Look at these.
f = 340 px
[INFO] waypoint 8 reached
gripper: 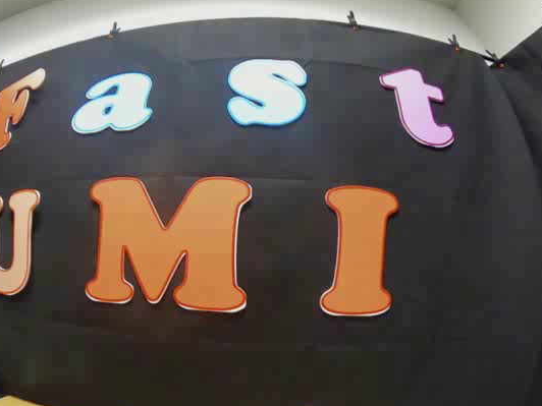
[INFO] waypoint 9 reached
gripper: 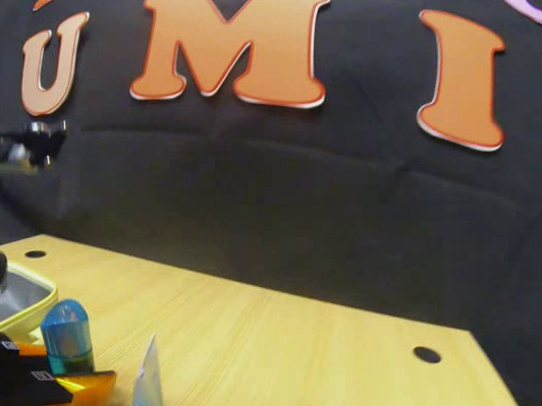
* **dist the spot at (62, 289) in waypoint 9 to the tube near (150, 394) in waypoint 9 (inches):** 15.8
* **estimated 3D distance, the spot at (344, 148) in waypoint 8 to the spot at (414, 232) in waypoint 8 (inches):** 10.2
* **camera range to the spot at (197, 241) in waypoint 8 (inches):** 25.1
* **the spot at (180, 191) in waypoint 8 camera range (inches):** 26.4
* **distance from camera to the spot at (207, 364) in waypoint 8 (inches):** 23.0
